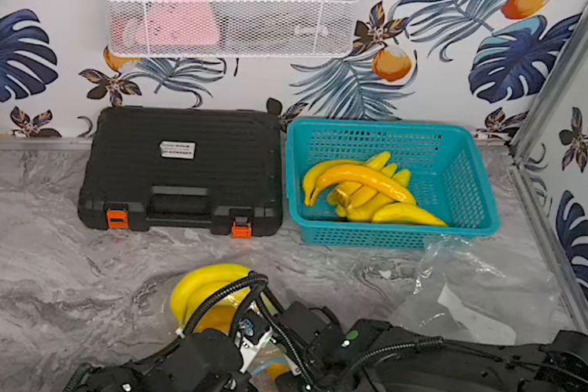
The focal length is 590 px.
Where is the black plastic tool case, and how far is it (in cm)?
(144, 170), 110.2 cm
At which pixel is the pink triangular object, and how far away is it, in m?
(180, 17), 0.885 m
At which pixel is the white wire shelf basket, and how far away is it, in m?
(292, 13), 0.960 m
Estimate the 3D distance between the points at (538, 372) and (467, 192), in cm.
63.4
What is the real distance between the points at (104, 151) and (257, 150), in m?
0.293
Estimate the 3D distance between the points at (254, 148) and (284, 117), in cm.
14.9
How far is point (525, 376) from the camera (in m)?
0.495
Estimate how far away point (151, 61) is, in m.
1.133
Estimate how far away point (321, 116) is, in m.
1.232
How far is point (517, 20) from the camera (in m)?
1.052
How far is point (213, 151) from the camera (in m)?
1.127
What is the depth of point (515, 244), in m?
1.082
